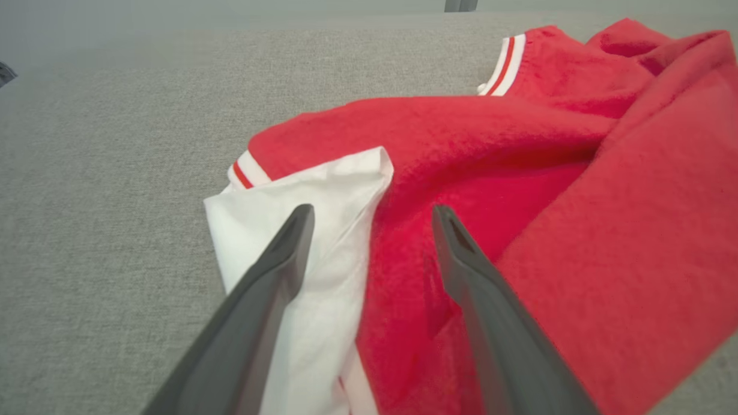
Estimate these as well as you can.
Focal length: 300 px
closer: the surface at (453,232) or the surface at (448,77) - the surface at (453,232)
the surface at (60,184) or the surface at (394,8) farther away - the surface at (394,8)
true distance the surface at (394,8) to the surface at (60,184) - 60.6 cm
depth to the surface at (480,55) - 22.7 cm
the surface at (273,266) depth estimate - 7.8 cm
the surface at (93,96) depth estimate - 21.5 cm
